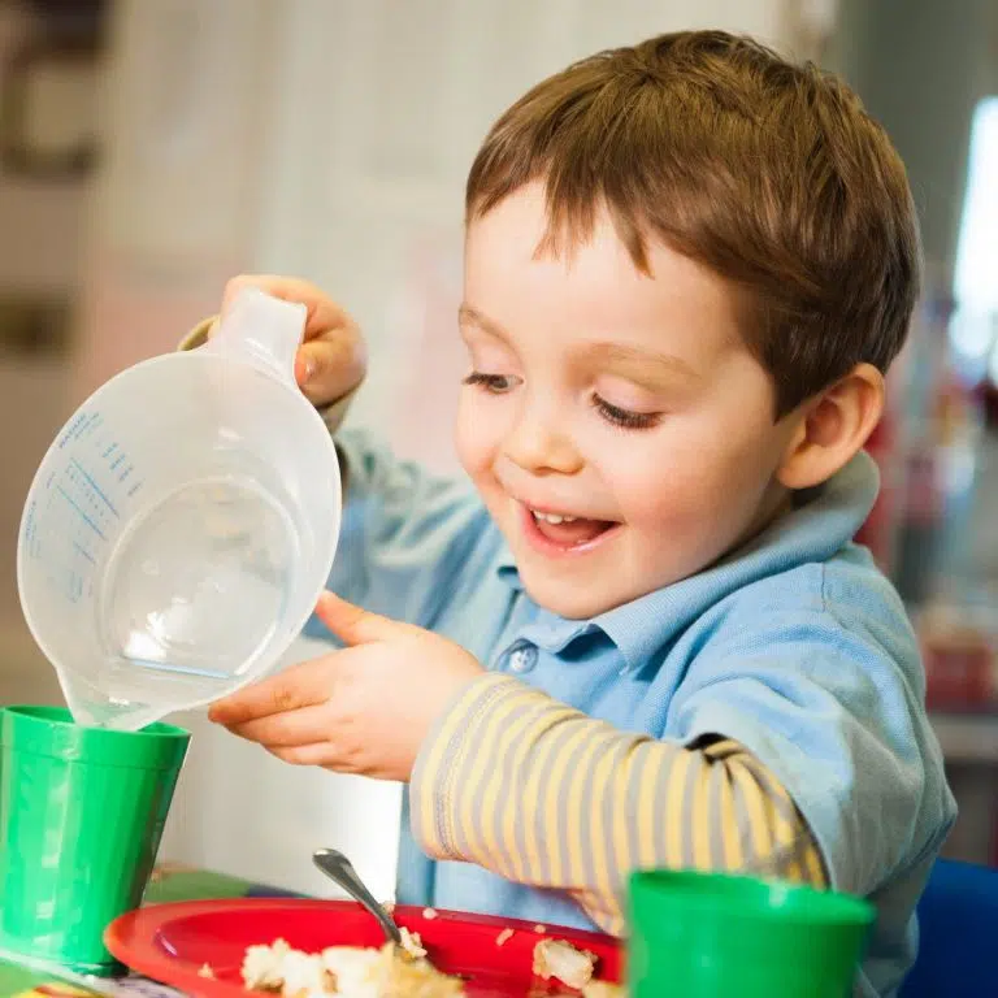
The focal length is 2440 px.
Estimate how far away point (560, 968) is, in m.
0.89
